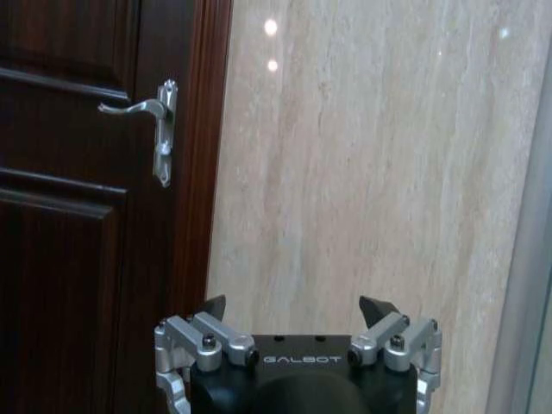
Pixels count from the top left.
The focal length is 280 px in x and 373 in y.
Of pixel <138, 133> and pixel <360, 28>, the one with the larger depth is pixel <138, 133>.
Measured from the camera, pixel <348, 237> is 46.5 cm away.
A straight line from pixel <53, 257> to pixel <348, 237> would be 57.2 cm long.
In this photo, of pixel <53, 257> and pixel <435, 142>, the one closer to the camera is pixel <435, 142>.
